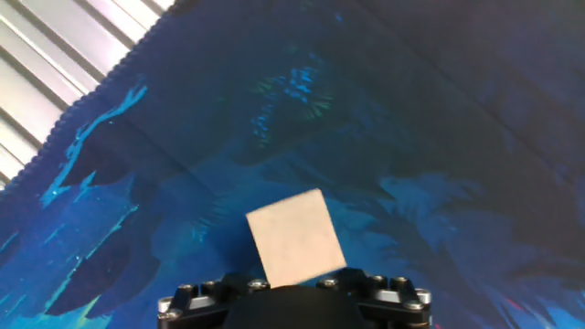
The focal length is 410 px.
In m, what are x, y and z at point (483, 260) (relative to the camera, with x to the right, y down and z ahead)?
(0.168, 0.081, 0.373)

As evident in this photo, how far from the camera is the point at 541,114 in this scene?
15.27 inches

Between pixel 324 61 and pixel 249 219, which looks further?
pixel 324 61

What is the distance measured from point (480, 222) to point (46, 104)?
15.75 inches

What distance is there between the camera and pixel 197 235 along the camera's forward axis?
14.13 inches

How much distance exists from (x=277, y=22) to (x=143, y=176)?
18.4 cm

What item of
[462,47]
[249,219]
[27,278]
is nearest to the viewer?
[249,219]

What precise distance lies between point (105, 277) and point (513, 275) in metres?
0.36

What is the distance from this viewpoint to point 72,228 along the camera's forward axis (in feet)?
1.16

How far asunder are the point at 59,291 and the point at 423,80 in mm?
369

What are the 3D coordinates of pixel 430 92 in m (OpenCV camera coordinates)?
(0.124, -0.072, 0.383)

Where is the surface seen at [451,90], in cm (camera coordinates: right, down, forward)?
(14.4, -7.5, 38.5)

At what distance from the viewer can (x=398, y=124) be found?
379 mm

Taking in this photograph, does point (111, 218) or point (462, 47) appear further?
point (462, 47)

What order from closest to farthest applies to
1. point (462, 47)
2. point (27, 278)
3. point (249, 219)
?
point (249, 219)
point (27, 278)
point (462, 47)

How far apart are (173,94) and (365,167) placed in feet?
0.60

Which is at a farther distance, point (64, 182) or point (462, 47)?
point (462, 47)

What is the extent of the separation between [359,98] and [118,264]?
257mm

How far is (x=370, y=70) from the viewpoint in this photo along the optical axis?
38.2 cm

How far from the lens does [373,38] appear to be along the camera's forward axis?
1.261ft

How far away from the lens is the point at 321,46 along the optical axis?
38.1 cm

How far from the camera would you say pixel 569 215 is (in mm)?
381

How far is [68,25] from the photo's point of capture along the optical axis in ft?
1.21
